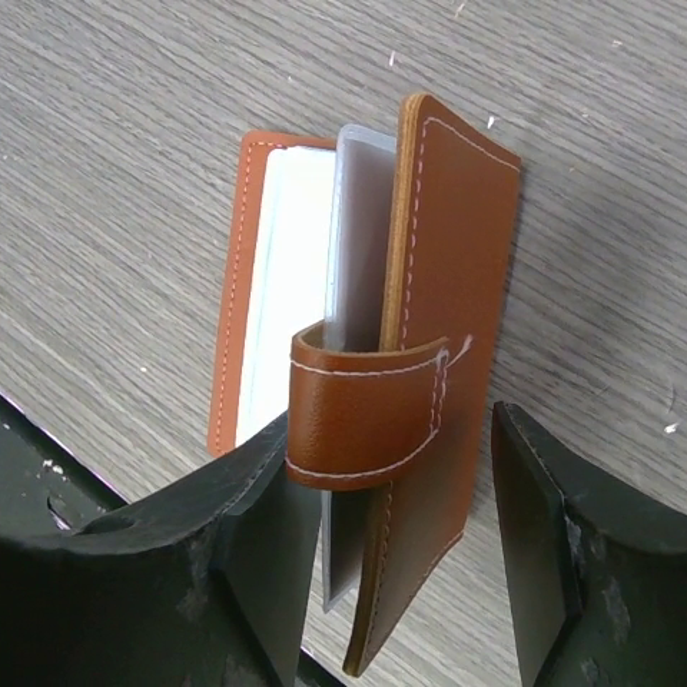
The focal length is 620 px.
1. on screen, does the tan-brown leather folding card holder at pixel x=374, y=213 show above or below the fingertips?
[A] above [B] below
[A]
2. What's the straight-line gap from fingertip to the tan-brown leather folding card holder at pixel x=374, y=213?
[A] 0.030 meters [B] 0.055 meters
[B]
